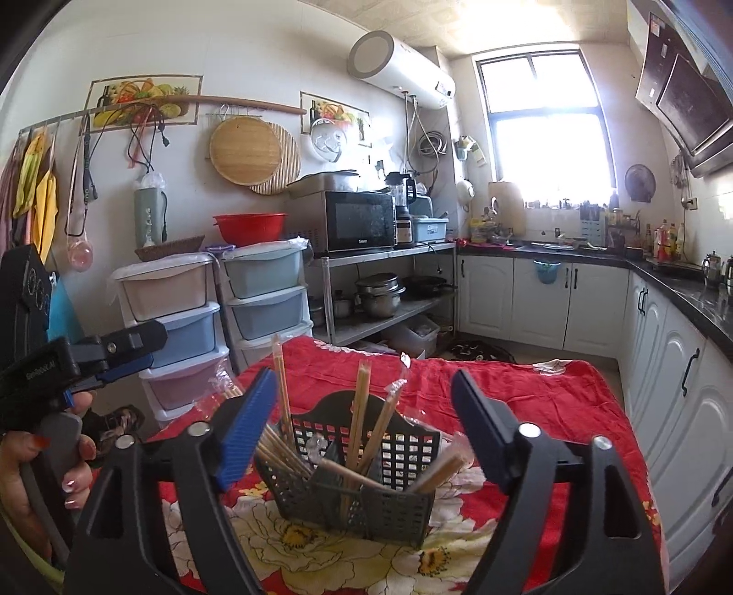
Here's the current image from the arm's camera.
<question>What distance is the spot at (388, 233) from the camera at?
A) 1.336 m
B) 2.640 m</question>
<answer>A) 1.336 m</answer>
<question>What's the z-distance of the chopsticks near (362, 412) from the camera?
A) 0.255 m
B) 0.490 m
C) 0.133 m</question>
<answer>A) 0.255 m</answer>
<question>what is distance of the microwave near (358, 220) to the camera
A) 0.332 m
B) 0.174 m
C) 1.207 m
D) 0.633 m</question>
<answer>C) 1.207 m</answer>
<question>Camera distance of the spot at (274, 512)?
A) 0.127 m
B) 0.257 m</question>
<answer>B) 0.257 m</answer>
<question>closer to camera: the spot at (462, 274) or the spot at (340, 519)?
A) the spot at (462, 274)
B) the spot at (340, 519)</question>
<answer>B) the spot at (340, 519)</answer>
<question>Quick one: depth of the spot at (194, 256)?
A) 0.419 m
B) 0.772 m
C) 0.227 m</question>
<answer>B) 0.772 m</answer>
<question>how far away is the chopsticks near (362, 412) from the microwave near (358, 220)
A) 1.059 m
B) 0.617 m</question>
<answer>A) 1.059 m</answer>
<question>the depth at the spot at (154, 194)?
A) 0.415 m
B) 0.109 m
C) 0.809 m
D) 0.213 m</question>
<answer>C) 0.809 m</answer>
